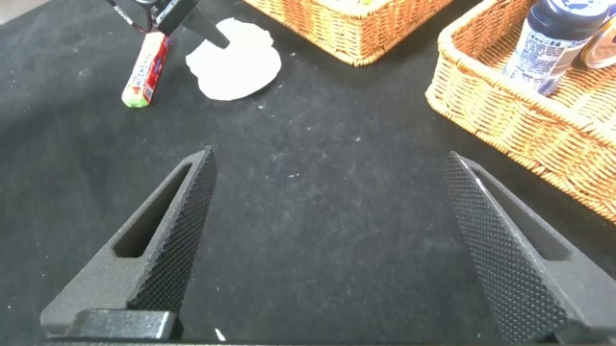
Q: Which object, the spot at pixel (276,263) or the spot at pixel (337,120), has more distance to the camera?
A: spot at pixel (337,120)
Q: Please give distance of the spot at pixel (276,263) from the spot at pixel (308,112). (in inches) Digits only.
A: 6.4
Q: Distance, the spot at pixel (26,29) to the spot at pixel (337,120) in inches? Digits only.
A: 22.8
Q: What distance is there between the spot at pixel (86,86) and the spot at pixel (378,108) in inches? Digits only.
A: 15.3
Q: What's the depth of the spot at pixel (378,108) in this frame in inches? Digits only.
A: 12.8
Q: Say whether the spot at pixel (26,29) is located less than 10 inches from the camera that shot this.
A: no
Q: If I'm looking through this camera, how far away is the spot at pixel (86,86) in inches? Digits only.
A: 16.5
